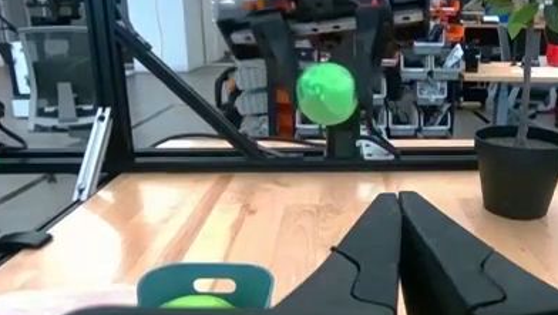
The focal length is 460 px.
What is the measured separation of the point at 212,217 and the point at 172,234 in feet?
0.181

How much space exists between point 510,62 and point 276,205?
101.87 inches

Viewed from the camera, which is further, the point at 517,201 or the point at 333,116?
the point at 517,201

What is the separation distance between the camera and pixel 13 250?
1.804 ft

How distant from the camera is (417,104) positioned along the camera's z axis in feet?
7.429

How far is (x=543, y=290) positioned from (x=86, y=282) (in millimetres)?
482

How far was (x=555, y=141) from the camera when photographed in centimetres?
54.6

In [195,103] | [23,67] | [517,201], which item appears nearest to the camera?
[517,201]

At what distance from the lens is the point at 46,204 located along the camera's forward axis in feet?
9.008

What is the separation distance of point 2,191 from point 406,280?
10.543 ft

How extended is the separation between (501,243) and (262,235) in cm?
27.1

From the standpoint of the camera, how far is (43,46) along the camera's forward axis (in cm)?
331.7

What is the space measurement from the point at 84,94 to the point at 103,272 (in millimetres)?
3016

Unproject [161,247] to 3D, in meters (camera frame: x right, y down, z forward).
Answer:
(-0.125, 0.097, 0.535)

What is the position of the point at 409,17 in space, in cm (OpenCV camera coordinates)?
(11.2, -12.0, 37.8)

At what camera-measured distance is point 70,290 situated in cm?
43.5

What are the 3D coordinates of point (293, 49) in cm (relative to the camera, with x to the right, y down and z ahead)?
(1.4, -9.3, 39.3)

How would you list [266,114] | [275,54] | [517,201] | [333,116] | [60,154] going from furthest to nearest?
[266,114] → [60,154] → [517,201] → [275,54] → [333,116]

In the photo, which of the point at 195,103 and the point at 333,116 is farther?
the point at 195,103

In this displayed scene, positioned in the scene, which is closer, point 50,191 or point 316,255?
point 316,255

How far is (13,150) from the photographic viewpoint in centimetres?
81.8

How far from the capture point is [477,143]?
1.807ft

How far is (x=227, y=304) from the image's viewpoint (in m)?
0.352
